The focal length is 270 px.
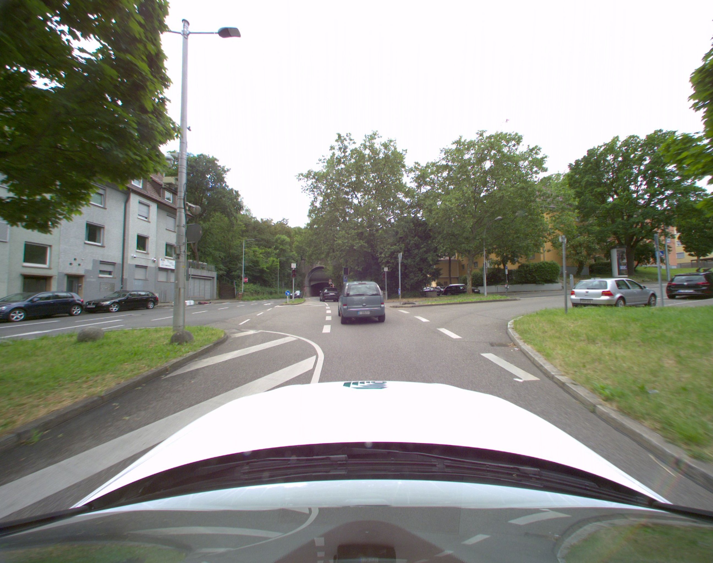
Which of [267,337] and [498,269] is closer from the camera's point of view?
[267,337]

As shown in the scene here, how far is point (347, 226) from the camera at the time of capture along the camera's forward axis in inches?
1209

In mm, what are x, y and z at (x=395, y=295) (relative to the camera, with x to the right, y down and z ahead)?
(3935, 1855, 31299)

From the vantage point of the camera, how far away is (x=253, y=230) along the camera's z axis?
59078 millimetres

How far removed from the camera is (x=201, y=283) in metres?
33.5

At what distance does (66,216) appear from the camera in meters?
5.42

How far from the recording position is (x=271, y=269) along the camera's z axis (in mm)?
50121

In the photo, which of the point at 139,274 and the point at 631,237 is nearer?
the point at 139,274

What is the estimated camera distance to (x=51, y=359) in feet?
16.4

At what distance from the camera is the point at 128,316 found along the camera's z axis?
46.6 ft

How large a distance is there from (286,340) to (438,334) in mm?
4211

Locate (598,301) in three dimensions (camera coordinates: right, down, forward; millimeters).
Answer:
(10071, 885, 11313)

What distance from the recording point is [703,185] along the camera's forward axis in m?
4.19

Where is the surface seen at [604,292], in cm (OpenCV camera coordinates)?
(1024, 50, 1122)

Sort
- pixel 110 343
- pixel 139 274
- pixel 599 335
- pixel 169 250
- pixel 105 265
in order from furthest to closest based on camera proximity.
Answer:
pixel 169 250 > pixel 139 274 > pixel 105 265 > pixel 110 343 > pixel 599 335

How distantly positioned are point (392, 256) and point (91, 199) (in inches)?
1048

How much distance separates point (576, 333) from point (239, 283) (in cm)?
4379

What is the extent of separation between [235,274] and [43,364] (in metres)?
40.1

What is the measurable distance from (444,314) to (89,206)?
11.7 meters

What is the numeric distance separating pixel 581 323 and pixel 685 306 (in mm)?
6358

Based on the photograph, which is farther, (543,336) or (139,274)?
(139,274)

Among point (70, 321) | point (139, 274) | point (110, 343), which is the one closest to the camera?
point (110, 343)

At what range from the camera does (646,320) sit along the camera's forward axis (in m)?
6.88
